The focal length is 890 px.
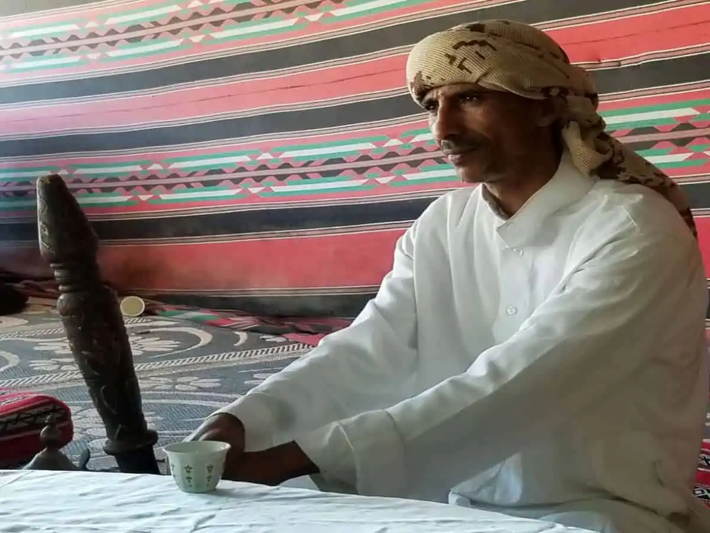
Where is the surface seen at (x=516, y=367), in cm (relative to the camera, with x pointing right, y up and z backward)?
(22, -14, -123)

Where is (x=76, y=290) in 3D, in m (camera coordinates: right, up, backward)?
(-0.41, -0.04, -1.30)

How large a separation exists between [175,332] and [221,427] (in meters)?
2.35

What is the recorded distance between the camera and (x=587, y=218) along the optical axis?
1.42 m

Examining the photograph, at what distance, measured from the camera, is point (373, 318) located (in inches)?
64.1

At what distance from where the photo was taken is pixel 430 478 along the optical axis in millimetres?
1239

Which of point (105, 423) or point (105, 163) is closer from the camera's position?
point (105, 423)

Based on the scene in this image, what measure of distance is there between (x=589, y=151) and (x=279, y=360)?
5.86 feet

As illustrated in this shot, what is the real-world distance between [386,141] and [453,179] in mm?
317

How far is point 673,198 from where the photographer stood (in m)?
1.50

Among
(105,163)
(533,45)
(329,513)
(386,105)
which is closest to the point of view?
(329,513)

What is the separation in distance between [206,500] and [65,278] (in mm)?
548

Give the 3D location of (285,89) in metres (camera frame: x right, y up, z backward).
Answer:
(-0.28, 0.71, -3.54)

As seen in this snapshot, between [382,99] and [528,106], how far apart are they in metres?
1.84

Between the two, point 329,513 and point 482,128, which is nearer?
point 329,513

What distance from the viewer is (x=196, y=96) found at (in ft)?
12.4

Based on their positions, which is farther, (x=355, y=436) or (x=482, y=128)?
(x=482, y=128)

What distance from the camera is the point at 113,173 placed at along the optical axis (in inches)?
163

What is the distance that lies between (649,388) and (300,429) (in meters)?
0.55

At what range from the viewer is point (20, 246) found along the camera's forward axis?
447 centimetres

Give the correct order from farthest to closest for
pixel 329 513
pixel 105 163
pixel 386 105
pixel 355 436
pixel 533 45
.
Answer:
pixel 105 163 → pixel 386 105 → pixel 533 45 → pixel 355 436 → pixel 329 513

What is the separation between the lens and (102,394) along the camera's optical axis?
1335 millimetres

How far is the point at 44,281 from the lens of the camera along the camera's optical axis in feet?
14.4
